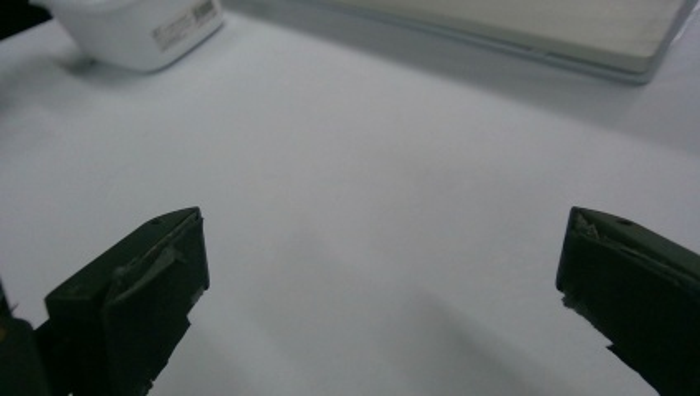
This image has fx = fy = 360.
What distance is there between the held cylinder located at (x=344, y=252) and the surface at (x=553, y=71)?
Not found

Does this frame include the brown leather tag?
Nope

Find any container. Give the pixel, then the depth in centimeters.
(x=141, y=28), 27.2 centimetres

